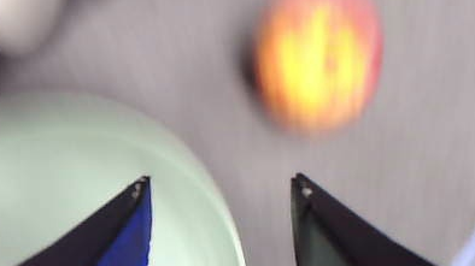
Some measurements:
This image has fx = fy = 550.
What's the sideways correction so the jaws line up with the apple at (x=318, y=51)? For the apple at (x=318, y=51): 6 centimetres to the right.
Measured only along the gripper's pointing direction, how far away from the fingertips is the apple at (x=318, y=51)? The apple at (x=318, y=51) is 19 centimetres ahead.
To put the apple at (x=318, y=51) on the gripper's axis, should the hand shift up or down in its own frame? To aim directly at the apple at (x=318, y=51), the end effector must shift, in its own frame, down.
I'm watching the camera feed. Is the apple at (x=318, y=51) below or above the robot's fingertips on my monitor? The apple at (x=318, y=51) appears above the robot's fingertips in the picture.
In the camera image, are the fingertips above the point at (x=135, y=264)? Yes.
